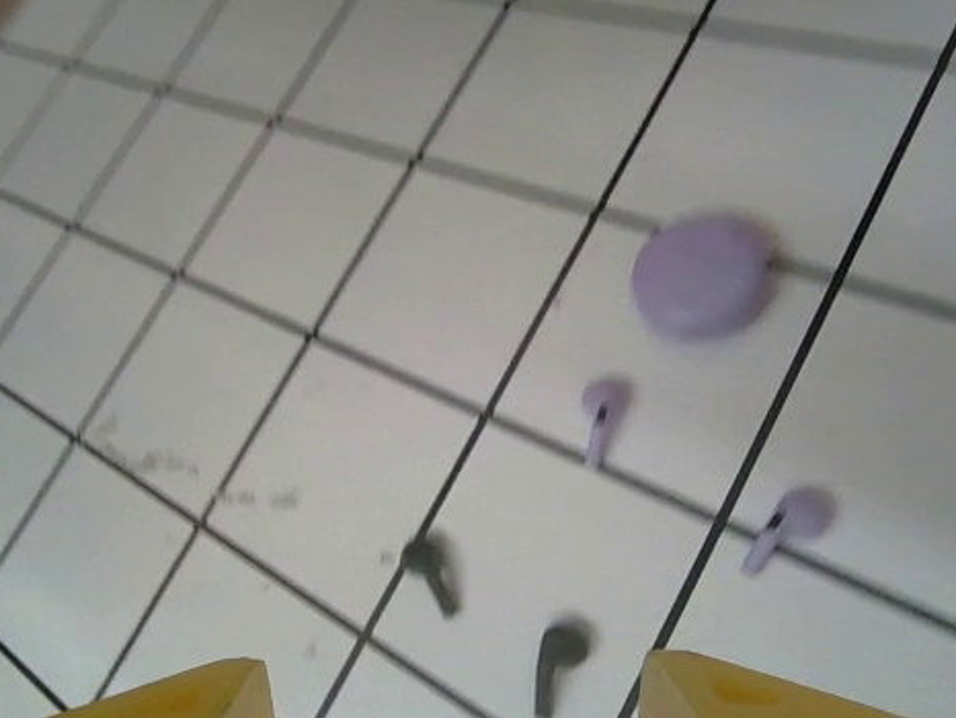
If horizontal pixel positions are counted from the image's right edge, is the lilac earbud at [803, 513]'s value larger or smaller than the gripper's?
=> smaller
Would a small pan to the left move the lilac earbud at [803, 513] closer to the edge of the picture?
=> yes
